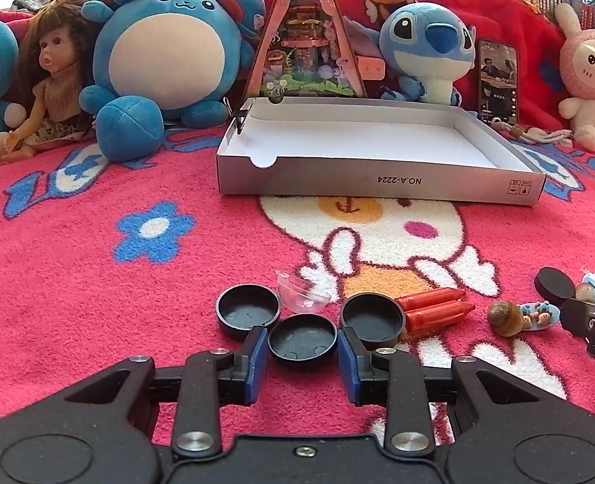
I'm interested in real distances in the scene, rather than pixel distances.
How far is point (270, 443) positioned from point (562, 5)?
0.851 metres

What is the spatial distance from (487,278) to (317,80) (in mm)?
369

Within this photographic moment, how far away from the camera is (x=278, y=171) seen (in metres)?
0.288

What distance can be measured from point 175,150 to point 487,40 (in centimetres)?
55.3

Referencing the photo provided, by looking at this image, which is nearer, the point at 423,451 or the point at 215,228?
the point at 423,451

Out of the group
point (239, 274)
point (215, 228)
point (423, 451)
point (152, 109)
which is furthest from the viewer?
point (152, 109)

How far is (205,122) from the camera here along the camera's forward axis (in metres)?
0.459

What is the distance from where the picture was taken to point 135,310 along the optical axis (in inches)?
7.67

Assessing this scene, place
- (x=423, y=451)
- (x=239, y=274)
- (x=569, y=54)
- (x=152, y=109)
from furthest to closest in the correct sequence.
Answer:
(x=569, y=54)
(x=152, y=109)
(x=239, y=274)
(x=423, y=451)

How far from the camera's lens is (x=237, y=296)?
0.195 metres

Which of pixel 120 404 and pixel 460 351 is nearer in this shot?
pixel 120 404

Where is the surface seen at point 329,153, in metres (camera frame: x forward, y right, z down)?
(0.382, 0.033, -0.095)

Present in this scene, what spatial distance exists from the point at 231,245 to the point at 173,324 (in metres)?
0.077

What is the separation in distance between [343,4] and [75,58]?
0.416 m

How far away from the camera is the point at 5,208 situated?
292 millimetres

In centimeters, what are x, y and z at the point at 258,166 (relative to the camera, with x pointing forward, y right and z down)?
(28.5, -3.1, -5.9)

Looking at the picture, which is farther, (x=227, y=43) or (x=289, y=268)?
(x=227, y=43)

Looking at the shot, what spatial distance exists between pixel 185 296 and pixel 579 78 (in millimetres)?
715

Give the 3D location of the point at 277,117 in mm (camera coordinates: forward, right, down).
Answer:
(479, -27, -169)

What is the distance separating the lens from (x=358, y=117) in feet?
1.576

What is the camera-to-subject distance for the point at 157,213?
0.921ft

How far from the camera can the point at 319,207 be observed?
0.289m

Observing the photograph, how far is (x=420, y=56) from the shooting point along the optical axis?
0.443m
